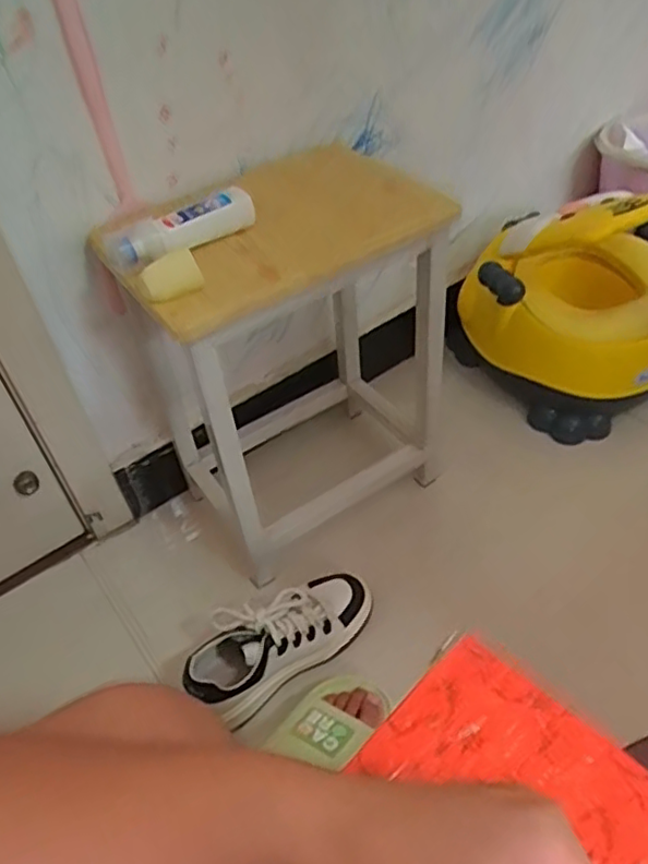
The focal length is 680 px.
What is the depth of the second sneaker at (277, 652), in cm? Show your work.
Edges: (192, 697), (354, 576)
Physical size across the line of sight ≈ 23.8 cm
Size in pixels = sqrt((354 - 192)^2 + (697 - 576)^2) = 202 px
Distance = focal length * physical size / size in pixels = 680 * 23.8 / 202 = 80.1 cm
